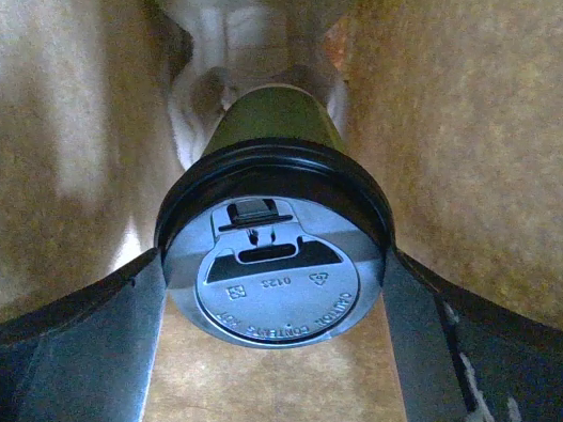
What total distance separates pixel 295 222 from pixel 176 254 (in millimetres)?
30

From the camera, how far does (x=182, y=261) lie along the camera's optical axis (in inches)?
4.08

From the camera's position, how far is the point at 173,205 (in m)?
0.11

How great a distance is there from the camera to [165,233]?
0.354ft

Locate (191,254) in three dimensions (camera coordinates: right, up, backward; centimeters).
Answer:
(-2.2, -1.1, -10.3)

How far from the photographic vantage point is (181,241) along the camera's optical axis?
0.337 feet

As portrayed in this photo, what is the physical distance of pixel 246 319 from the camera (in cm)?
9.8

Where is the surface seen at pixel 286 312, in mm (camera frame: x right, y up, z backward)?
(1, -23, -98)

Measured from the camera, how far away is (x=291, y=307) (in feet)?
0.32

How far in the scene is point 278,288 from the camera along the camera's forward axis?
9.6 centimetres

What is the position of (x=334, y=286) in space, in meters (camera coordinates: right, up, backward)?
(0.013, -0.018, -0.100)

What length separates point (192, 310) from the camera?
10.3 centimetres

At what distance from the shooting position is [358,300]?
102mm
